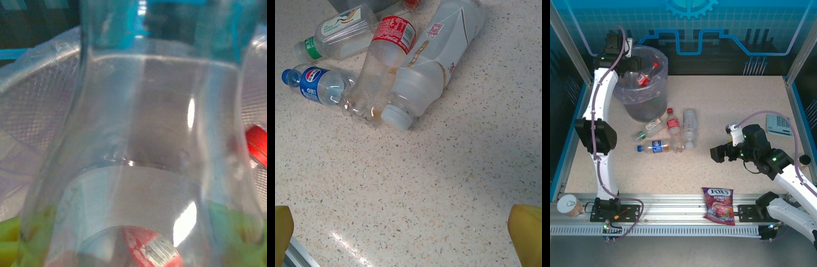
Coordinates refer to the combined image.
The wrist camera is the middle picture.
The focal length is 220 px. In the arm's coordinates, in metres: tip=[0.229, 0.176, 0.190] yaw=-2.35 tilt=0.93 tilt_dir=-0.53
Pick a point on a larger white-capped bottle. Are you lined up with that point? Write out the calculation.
Larger white-capped bottle: pixel (432, 61)
Where the gripper would land if lowered straight down: (449, 227)
Gap right in the picture ≈ 0.007 m (measured in the arm's xy plane; from this camera angle, the point appears left of the landing spot)
Gap up in the picture ≈ 0.185 m
Picture right, in the arm's axes = (cos(yaw), sin(yaw)) = (cos(-2.35), sin(-2.35)) = (-0.703, -0.711)
Picture up, in the arm's axes = (-sin(yaw), cos(yaw)) = (0.711, -0.703)
Move = gap right × picture right + gap up × picture up = 0.007 × (-0.703, -0.711) + 0.185 × (0.711, -0.703) = (0.127, -0.135) m
Target = tip + move = (0.229, 0.176) + (0.127, -0.135) = (0.356, 0.041) m
Distance to move = √(0.127² + (-0.135)²) = 0.185 m
Lined up (within 0.02 m)? 0.185 ≥ 0.02, so no
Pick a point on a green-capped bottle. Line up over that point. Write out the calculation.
Green-capped bottle: pixel (337, 30)
Where the gripper would land if lowered straight down: (449, 227)
Gap right in the picture ≈ -0.142 m
Gap up in the picture ≈ 0.301 m
Picture right, in the arm's axes = (cos(yaw), sin(yaw)) = (cos(-2.35), sin(-2.35)) = (-0.703, -0.711)
Picture up, in the arm's axes = (-sin(yaw), cos(yaw)) = (0.711, -0.703)
Move = gap right × picture right + gap up × picture up = -0.142 × (-0.703, -0.711) + 0.301 × (0.711, -0.703) = (0.314, -0.111) m
Target = tip + move = (0.229, 0.176) + (0.314, -0.111) = (0.543, 0.065) m
Distance to move = √(0.314² + (-0.111)²) = 0.333 m
Already lined up (within 0.02 m)? 0.333 ≥ 0.02, so no
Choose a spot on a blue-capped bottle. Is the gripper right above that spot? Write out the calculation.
Blue-capped bottle: pixel (318, 86)
Where the gripper would land if lowered straight down: (449, 227)
Gap right in the picture ≈ -0.164 m
Gap up in the picture ≈ 0.194 m
Picture right, in the arm's axes = (cos(yaw), sin(yaw)) = (cos(-2.35), sin(-2.35)) = (-0.703, -0.711)
Picture up, in the arm's axes = (-sin(yaw), cos(yaw)) = (0.711, -0.703)
Move = gap right × picture right + gap up × picture up = -0.164 × (-0.703, -0.711) + 0.194 × (0.711, -0.703) = (0.253, -0.020) m
Target = tip + move = (0.229, 0.176) + (0.253, -0.020) = (0.482, 0.156) m
Distance to move = √(0.253² + (-0.020)²) = 0.254 m
Lined up (within 0.02 m)? 0.254 ≥ 0.02, so no
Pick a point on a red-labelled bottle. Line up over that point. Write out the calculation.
Red-labelled bottle: pixel (384, 55)
Where the gripper would land if lowered straight down: (449, 227)
Gap right in the picture ≈ -0.062 m
Gap up in the picture ≈ 0.229 m
Picture right, in the arm's axes = (cos(yaw), sin(yaw)) = (cos(-2.35), sin(-2.35)) = (-0.703, -0.711)
Picture up, in the arm's axes = (-sin(yaw), cos(yaw)) = (0.711, -0.703)
Move = gap right × picture right + gap up × picture up = -0.062 × (-0.703, -0.711) + 0.229 × (0.711, -0.703) = (0.206, -0.117) m
Target = tip + move = (0.229, 0.176) + (0.206, -0.117) = (0.435, 0.059) m
Distance to move = √(0.206² + (-0.117)²) = 0.237 m
Already lined up (within 0.02 m)? 0.237 ≥ 0.02, so no
